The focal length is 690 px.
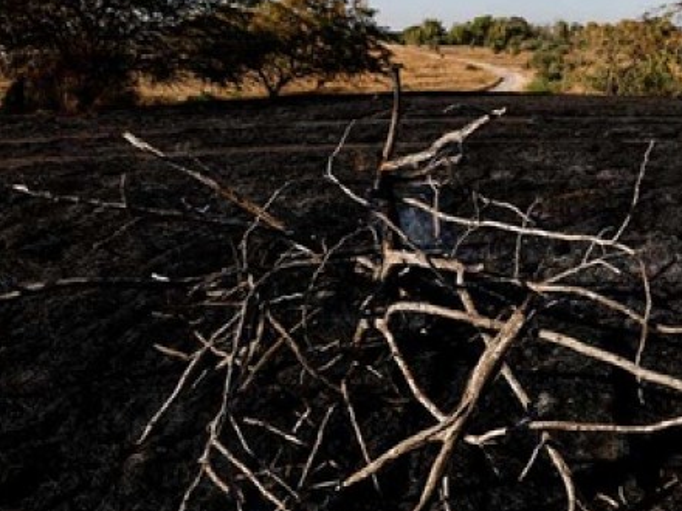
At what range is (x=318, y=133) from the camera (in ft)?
25.5

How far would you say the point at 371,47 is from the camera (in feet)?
53.7

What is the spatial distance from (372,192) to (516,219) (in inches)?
98.7

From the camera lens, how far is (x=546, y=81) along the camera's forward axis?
2876 centimetres

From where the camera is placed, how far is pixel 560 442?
2659mm

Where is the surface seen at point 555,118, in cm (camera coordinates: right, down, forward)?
(262, -167, 808)

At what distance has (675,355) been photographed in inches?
123

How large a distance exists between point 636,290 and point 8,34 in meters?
13.2

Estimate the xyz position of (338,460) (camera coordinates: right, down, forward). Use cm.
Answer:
(0, 80, 274)

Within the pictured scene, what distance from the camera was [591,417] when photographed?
2787 mm

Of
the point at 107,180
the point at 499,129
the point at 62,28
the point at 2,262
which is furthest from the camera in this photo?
the point at 62,28

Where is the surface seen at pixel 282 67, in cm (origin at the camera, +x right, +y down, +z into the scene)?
(-130, -439, 1596)

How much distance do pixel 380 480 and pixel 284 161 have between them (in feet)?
14.3

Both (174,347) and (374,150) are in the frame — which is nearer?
(174,347)

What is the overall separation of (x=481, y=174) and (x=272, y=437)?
3.45 metres

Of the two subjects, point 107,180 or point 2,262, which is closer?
point 2,262

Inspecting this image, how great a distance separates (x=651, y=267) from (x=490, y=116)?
2580 mm

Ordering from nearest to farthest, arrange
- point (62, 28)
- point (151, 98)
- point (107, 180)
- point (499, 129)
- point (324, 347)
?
point (324, 347), point (107, 180), point (499, 129), point (62, 28), point (151, 98)

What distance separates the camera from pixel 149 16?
13.9 metres

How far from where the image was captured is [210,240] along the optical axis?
4.57 meters

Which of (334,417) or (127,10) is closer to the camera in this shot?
(334,417)

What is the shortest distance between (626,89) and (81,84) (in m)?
15.7

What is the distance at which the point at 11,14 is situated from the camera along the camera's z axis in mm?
13165
